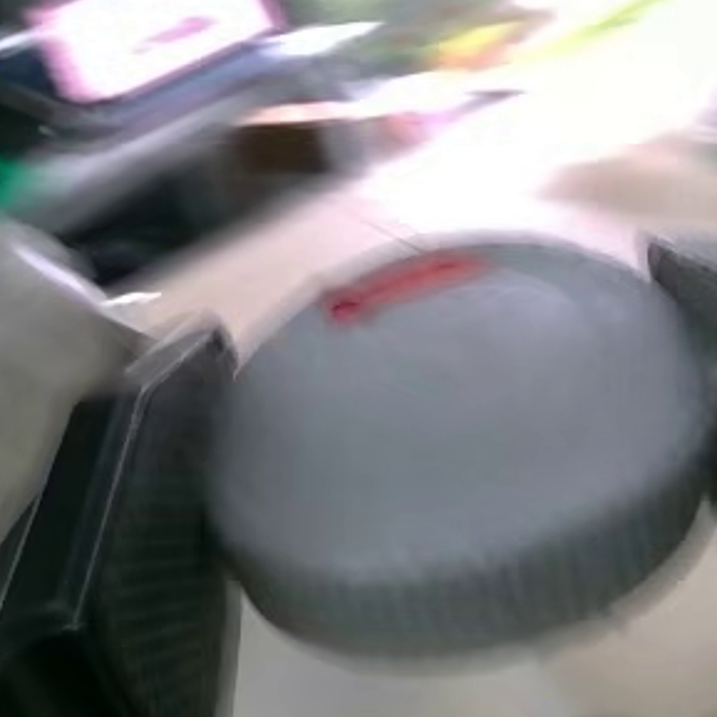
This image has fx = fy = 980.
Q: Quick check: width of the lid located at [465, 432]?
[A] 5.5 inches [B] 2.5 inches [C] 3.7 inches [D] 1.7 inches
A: [D]
